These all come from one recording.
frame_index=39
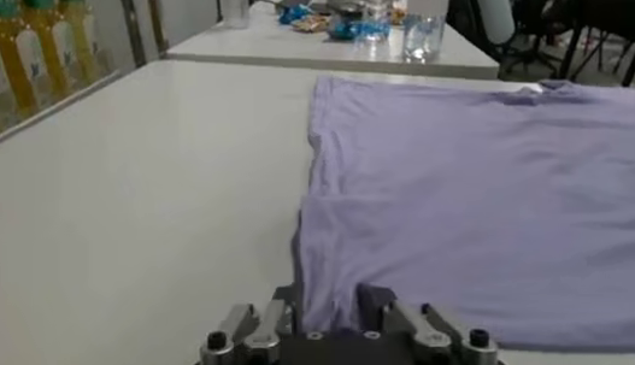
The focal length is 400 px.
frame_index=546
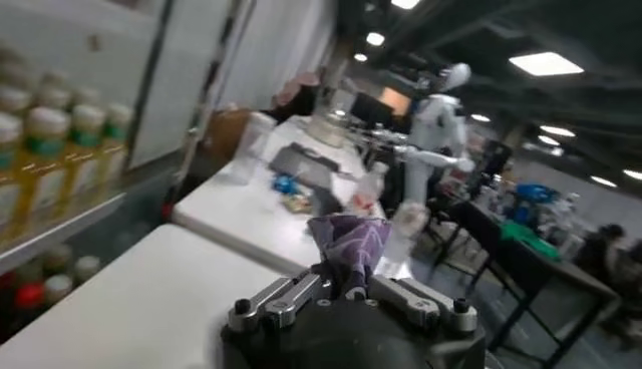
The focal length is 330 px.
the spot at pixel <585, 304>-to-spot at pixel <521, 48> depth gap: 3.55 m
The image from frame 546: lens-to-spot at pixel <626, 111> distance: 5.57 m
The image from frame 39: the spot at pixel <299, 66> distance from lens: 0.51 m
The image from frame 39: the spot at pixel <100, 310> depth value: 0.20 m
